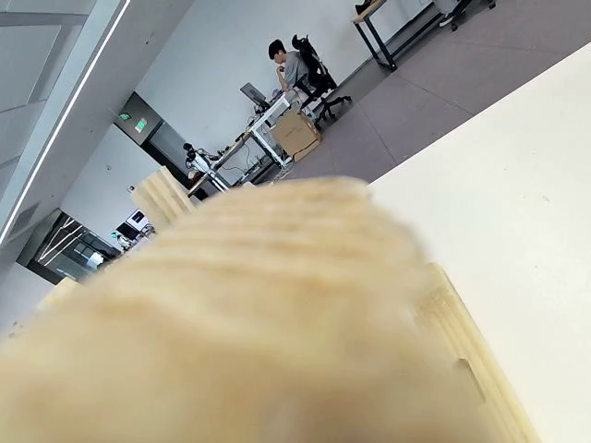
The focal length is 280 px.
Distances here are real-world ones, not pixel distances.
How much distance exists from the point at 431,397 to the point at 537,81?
446 millimetres

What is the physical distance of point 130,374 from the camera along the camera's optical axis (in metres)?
0.071

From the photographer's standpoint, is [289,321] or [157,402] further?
[289,321]

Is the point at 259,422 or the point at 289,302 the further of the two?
the point at 289,302

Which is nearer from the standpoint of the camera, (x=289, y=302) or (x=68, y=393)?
(x=68, y=393)

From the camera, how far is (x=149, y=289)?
9.7cm

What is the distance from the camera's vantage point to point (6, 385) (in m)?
0.073

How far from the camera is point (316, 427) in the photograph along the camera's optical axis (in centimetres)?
7.7

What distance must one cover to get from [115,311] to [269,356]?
0.169 feet

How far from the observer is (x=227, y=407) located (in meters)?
0.071

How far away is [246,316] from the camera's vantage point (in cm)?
9.0

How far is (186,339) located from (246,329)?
1.7 centimetres

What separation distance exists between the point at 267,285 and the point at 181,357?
0.128 ft

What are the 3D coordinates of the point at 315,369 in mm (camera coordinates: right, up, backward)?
(7, -38, -85)

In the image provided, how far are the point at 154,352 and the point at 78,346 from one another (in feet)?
0.073

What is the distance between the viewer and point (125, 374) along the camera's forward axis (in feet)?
0.233

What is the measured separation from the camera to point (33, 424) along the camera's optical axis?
0.208 feet

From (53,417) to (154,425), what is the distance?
2.5 centimetres

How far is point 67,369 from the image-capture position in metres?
0.073

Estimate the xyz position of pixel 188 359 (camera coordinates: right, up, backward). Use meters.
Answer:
(-0.028, -0.031, -0.076)

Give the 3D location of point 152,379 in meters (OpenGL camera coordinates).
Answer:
(-0.035, -0.034, -0.070)
